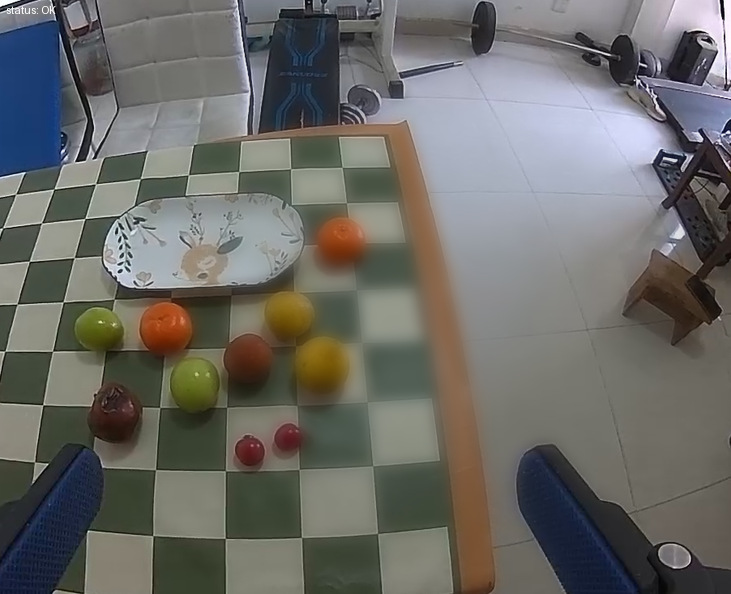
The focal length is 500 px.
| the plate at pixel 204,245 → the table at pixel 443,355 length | 0.340 metres |
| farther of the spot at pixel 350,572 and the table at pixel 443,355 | The table at pixel 443,355 |
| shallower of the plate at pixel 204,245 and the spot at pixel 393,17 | The plate at pixel 204,245 |
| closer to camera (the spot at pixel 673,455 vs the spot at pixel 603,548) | The spot at pixel 603,548 |
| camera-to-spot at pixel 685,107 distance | 2.210 metres |
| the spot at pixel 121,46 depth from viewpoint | 1.117 metres |
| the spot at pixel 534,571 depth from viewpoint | 1.067 metres |
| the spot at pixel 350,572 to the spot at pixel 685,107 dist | 2.843 metres |
